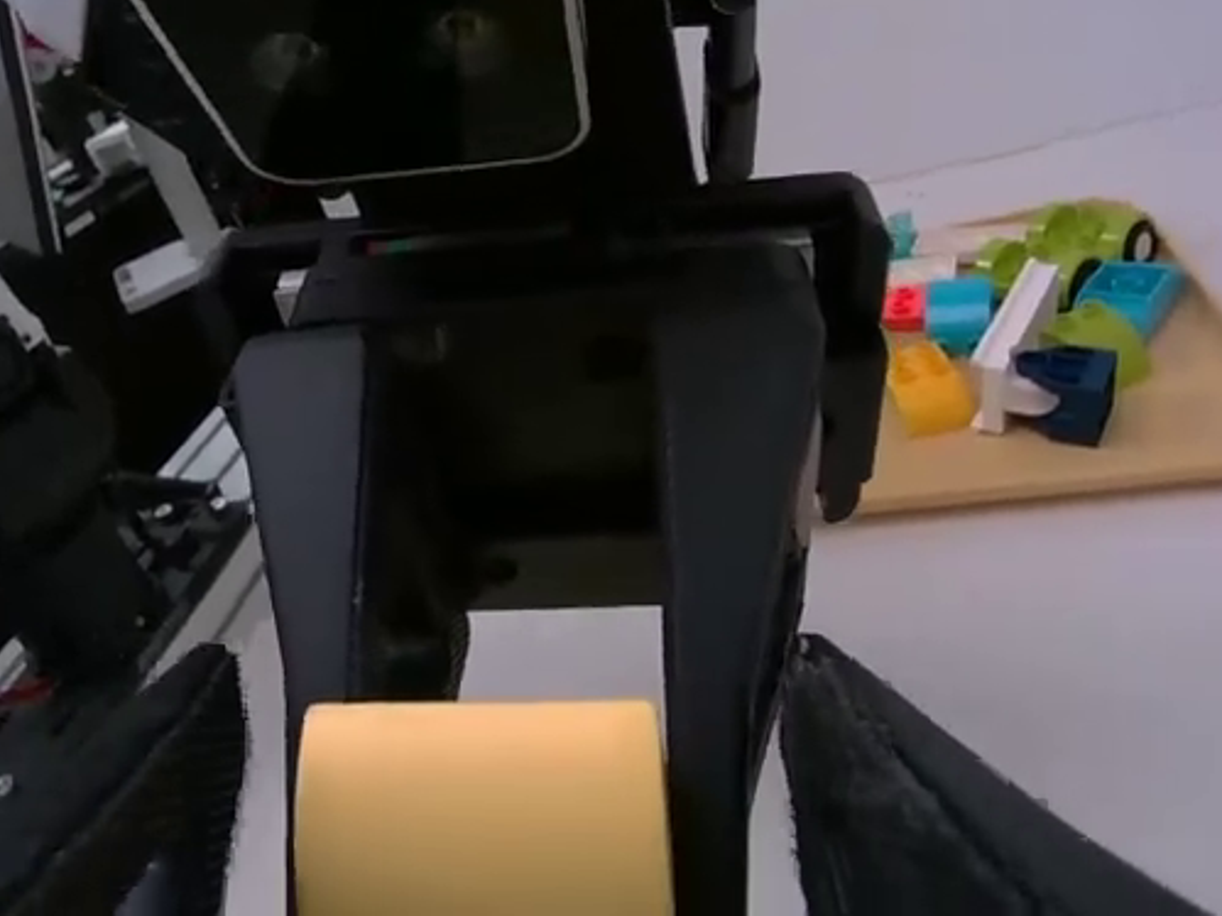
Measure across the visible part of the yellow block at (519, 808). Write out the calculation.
Real size ≈ 3.3 cm
Edge pixels: (297, 808), (667, 808)
Apparent size = 667 - 297 = 370 px
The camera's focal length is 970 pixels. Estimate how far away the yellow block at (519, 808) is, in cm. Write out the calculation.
Depth = focal length * real size / apparent size = 970 * 3.3 / 370 = 8.7 cm
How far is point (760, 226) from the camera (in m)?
0.139
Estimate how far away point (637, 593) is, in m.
0.162
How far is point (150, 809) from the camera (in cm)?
7.2
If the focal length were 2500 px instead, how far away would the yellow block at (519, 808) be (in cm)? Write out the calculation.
Depth = focal length * real size / apparent size = 2500 * 3.3 / 370 = 22.3 cm
